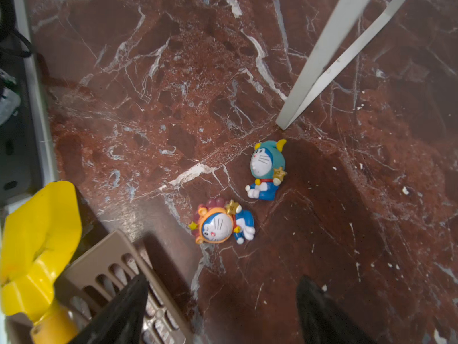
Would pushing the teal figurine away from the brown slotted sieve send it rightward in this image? yes
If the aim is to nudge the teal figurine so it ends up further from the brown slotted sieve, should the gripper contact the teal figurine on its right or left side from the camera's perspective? left
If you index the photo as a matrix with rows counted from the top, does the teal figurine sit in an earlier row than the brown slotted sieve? yes
